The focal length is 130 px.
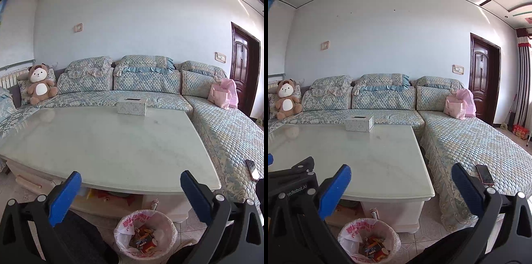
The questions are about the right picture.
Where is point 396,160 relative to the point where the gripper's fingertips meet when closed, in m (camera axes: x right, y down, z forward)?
(-0.019, 0.098, 0.430)

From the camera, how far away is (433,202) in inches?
31.83

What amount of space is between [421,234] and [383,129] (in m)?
0.77

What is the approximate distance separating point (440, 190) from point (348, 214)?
1.914ft

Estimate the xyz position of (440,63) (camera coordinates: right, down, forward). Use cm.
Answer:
(70.6, -120.1, 188.4)

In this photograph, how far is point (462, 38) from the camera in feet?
5.53

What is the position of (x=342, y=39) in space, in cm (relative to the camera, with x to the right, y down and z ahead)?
(-104.2, -163.7, 159.2)

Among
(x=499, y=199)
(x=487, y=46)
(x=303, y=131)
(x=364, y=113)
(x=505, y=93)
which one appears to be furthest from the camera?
(x=505, y=93)

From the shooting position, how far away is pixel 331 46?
5.268 ft

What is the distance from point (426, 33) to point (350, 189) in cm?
241.4

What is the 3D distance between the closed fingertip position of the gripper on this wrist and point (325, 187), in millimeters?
81

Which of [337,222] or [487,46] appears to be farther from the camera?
[487,46]

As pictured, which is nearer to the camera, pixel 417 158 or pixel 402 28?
pixel 417 158

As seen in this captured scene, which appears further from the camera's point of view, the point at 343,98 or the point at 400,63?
the point at 400,63

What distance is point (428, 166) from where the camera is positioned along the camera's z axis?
1061mm

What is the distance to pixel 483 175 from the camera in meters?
0.49

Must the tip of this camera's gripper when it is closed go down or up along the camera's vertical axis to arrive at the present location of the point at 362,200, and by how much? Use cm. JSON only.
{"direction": "down", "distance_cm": 20.6}

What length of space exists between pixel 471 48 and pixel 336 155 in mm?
2767

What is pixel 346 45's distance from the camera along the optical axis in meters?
1.65

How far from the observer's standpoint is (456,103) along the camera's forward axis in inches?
56.41

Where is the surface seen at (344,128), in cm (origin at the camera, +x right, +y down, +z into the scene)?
(-42.0, -2.4, 87.1)

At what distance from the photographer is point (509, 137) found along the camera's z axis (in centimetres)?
200.6

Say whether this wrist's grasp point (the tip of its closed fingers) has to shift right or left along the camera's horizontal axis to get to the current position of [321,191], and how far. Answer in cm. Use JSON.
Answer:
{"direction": "left", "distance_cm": 5.9}

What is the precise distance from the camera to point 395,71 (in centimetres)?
186.7

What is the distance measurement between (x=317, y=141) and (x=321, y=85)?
56.64 inches

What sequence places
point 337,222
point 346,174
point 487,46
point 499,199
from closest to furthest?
point 499,199
point 346,174
point 337,222
point 487,46

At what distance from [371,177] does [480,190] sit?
1.425 ft
